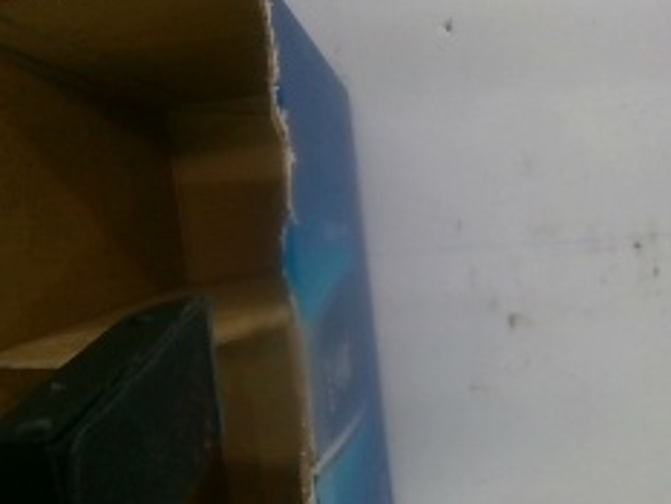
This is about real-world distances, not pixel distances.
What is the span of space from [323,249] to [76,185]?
0.105 metres

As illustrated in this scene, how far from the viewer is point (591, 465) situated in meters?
0.322

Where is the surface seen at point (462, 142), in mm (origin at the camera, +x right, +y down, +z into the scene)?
(67, -57, 324)

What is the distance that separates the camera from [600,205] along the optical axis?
31.2cm

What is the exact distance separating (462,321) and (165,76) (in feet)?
0.606

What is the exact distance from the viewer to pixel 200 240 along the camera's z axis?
34.5 centimetres

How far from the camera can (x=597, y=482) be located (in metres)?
0.323

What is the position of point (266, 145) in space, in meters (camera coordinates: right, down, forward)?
(-0.034, -0.055, 0.335)

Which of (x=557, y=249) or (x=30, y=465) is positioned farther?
(x=557, y=249)

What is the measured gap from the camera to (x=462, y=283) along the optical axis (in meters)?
0.329

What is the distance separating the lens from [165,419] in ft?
0.261

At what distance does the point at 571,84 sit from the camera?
31.1 cm

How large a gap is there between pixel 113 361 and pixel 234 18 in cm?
16.6

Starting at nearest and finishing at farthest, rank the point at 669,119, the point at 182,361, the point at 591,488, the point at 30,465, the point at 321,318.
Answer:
the point at 30,465, the point at 182,361, the point at 321,318, the point at 669,119, the point at 591,488

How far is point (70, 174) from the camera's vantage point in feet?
0.834

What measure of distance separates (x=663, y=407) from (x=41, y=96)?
0.320m

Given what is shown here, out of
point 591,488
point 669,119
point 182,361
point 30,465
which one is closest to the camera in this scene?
point 30,465

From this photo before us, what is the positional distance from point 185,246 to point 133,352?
0.274m

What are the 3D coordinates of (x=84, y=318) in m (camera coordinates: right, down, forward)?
(-0.095, 0.026, 0.255)

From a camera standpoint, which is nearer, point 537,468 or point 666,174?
point 666,174

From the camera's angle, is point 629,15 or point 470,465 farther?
point 470,465

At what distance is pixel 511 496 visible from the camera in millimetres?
332

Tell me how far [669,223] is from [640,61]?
0.276ft
